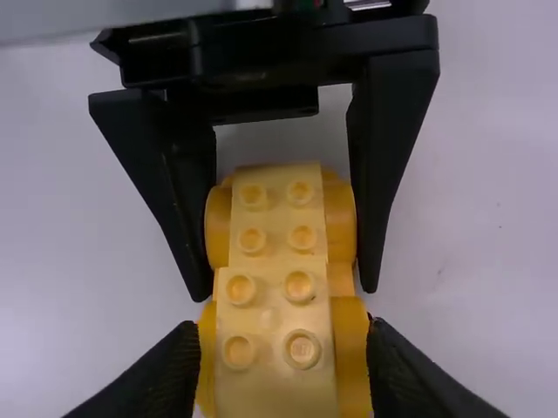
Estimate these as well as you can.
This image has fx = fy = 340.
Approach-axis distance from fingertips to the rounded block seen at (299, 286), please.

0.010m

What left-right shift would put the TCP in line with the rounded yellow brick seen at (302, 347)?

right by 0.006m

